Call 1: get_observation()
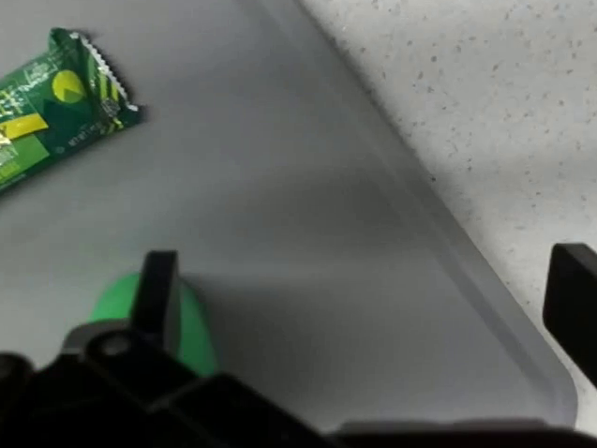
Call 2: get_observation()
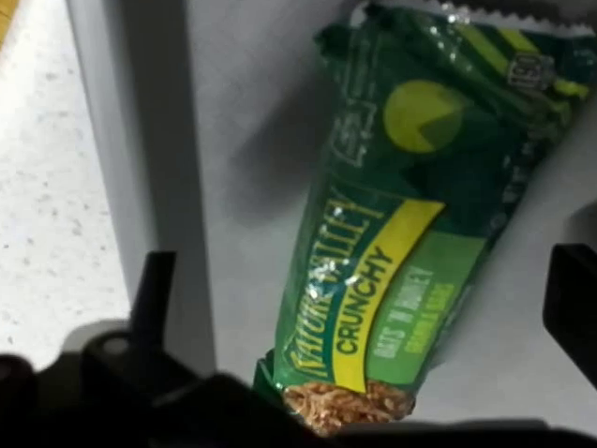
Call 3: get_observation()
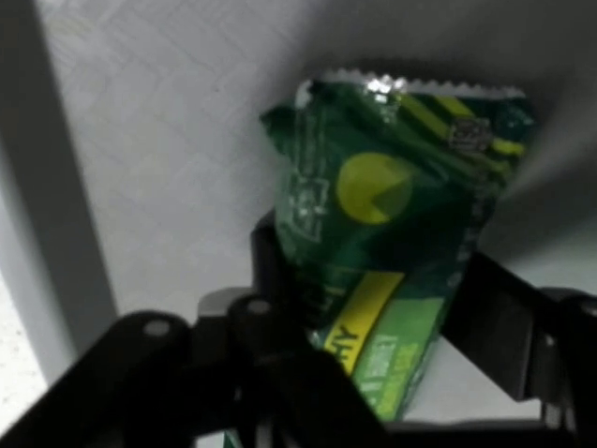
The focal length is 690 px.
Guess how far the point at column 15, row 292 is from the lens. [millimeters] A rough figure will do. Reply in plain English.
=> The camera is 167 mm from the point at column 15, row 292.
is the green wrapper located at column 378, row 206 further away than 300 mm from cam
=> Nope.
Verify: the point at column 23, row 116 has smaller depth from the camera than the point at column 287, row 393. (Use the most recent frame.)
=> Nope.
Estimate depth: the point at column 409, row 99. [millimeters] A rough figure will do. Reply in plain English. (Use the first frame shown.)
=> About 332 mm from the camera.
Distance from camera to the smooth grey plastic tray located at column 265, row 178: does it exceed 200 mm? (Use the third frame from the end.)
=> Yep.
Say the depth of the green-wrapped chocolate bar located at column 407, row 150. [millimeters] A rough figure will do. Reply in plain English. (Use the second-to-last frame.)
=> Estimated at 138 mm.
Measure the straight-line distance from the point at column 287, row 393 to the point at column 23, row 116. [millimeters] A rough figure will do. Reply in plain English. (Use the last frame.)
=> Roughly 87 mm in a straight line.
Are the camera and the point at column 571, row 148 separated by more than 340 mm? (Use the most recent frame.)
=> Nope.
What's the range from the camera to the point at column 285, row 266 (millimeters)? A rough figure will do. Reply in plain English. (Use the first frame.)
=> It's roughly 356 mm from the lens.
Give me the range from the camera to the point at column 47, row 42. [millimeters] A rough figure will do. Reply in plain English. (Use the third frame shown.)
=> The depth is 140 mm.
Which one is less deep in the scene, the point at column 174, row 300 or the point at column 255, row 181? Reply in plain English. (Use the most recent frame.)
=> The point at column 255, row 181 is in front.
